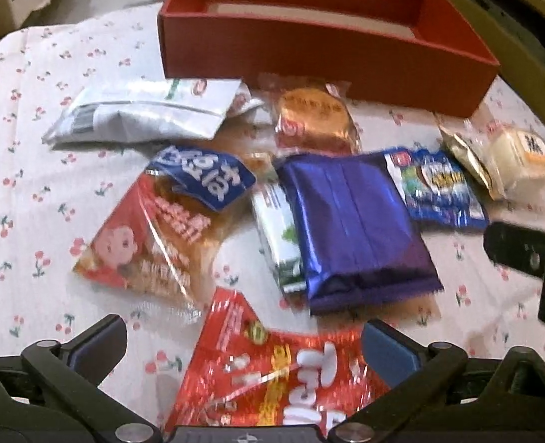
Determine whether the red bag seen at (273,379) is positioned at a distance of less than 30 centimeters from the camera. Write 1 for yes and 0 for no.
1

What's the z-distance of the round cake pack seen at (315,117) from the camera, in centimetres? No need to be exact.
Roughly 25 centimeters.

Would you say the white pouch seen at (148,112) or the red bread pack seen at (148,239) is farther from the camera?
The more distant is the white pouch.

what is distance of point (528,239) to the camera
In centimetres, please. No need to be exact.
12 centimeters, roughly.

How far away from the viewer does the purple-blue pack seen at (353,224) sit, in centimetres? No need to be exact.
Close to 20 centimeters.

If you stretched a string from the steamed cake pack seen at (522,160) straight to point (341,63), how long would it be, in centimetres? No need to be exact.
Around 16 centimeters.

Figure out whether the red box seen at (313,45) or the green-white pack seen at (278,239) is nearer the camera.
I'd say the green-white pack.

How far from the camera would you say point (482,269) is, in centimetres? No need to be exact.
Around 23 centimeters.

